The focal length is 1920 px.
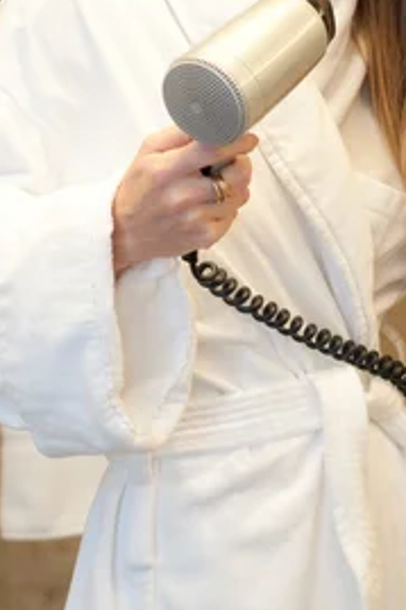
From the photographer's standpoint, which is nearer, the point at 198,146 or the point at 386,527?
the point at 198,146

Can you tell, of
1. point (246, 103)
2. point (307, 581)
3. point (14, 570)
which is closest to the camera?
point (246, 103)

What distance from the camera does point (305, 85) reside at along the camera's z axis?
175 centimetres

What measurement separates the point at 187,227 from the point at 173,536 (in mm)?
338

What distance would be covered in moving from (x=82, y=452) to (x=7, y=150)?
0.26 m

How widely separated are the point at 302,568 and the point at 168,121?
0.41 m

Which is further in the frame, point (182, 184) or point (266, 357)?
point (266, 357)

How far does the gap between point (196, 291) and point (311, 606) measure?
297 mm

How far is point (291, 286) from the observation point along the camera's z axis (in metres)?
1.73

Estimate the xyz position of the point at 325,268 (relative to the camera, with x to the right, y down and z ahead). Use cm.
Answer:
(11, -3, 175)

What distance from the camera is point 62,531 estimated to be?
239cm

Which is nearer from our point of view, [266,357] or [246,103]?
[246,103]

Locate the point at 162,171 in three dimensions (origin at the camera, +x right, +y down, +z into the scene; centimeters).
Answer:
(-3, -10, 144)

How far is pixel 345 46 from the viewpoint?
1.84 meters

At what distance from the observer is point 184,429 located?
5.55 ft

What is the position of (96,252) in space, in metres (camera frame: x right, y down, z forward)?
(-0.08, -0.04, 1.51)

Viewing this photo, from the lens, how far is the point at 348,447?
67.2 inches

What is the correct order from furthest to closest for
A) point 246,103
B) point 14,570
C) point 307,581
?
point 14,570, point 307,581, point 246,103

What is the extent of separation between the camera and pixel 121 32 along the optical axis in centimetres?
168

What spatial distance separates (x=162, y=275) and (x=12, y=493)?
1.01m

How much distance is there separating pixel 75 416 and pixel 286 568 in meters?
0.25

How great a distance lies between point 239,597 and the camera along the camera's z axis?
1.68 meters

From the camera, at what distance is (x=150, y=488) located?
169 cm
